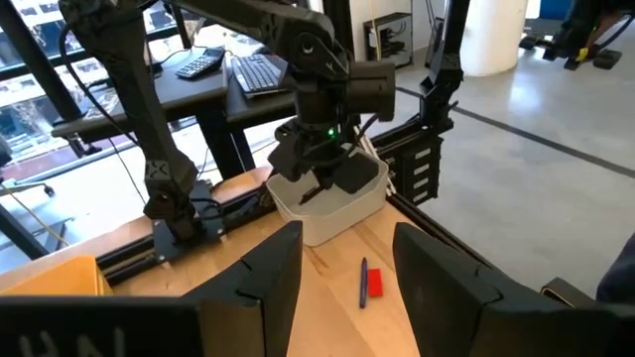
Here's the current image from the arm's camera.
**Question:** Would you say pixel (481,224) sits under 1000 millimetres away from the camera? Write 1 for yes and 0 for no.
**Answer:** 0

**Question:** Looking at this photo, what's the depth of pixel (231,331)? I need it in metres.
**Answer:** Looks like 0.04 metres.

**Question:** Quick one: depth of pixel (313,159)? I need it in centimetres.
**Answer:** It's 45 centimetres away.

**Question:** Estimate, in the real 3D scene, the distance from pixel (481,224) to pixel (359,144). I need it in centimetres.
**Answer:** About 121 centimetres.

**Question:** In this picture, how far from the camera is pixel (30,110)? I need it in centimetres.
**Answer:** I'd say 264 centimetres.

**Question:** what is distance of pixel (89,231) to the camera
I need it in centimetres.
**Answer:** Close to 202 centimetres.

